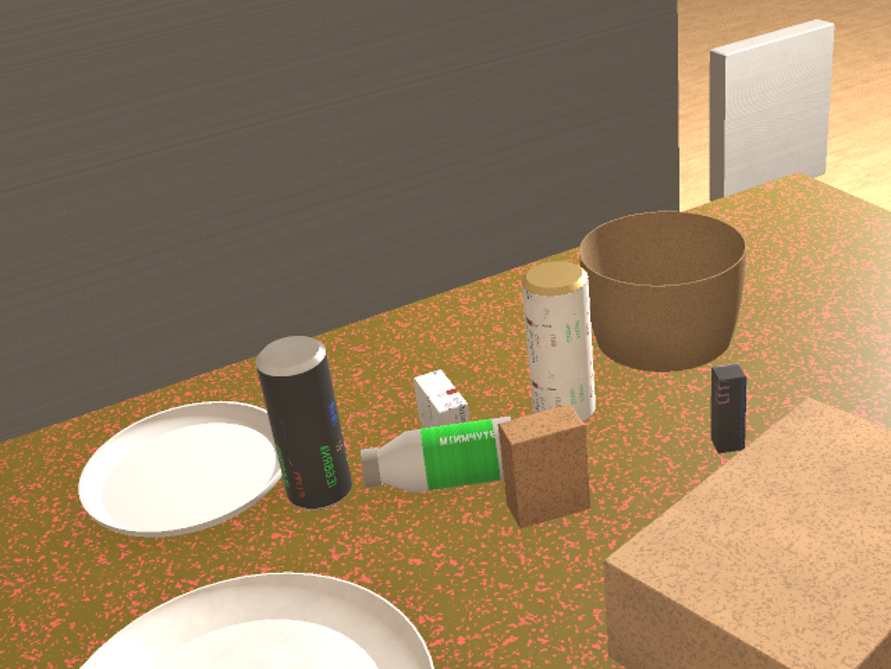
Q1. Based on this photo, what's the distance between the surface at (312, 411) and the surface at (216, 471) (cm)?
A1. 15.0 cm

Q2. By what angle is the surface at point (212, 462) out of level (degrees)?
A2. 0°

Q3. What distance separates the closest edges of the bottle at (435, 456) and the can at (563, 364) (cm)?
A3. 4.3 cm

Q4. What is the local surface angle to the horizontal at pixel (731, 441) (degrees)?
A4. 90°

